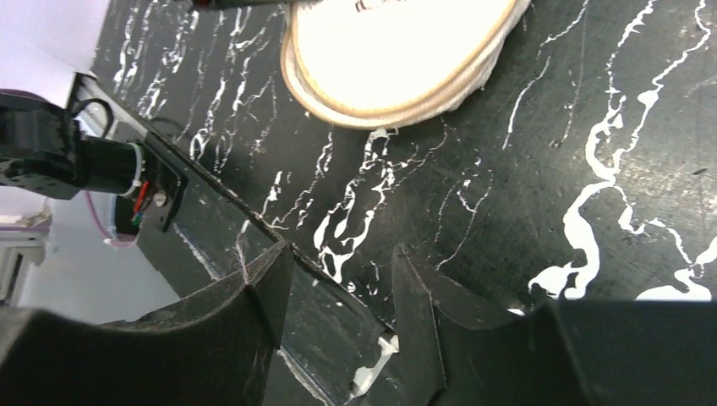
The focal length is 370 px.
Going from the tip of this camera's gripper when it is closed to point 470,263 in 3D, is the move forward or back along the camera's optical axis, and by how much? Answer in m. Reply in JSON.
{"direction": "forward", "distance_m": 0.061}

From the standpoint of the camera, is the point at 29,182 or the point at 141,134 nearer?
the point at 29,182

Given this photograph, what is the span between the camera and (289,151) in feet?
1.00

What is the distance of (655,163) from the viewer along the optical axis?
0.545ft

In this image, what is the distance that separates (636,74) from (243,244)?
0.30 m

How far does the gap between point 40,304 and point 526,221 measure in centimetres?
79.5

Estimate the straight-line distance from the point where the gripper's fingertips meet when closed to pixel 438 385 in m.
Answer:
0.09

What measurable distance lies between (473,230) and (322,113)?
0.12 metres

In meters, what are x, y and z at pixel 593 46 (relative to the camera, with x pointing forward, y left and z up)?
(0.185, -0.120, 0.082)

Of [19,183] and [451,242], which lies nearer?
[451,242]

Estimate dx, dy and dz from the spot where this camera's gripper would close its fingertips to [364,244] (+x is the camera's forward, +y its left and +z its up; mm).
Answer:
(104, -12, -8)

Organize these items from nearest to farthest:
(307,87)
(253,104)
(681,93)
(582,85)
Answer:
(681,93) < (582,85) < (307,87) < (253,104)

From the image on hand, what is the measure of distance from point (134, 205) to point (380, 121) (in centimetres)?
36.8

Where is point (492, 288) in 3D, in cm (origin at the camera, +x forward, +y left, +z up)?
(20.2, -7.4, -4.5)

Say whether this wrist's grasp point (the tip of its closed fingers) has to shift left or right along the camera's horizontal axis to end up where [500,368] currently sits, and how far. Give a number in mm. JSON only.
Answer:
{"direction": "right", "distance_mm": 26}

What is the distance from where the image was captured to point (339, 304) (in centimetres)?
26.5

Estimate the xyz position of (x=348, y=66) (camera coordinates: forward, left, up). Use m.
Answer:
(0.234, 0.007, 0.090)

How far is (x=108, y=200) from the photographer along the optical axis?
19.76 inches

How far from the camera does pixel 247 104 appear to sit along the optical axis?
343mm

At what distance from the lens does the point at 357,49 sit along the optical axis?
9.13 inches

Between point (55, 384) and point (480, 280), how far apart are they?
0.650ft

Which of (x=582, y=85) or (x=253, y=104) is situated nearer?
(x=582, y=85)

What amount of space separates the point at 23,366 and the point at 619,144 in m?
0.21

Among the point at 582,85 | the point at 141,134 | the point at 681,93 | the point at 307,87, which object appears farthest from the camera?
the point at 141,134

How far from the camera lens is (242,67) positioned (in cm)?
35.3

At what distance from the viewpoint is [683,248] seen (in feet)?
0.52

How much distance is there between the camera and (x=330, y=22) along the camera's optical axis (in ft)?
0.81
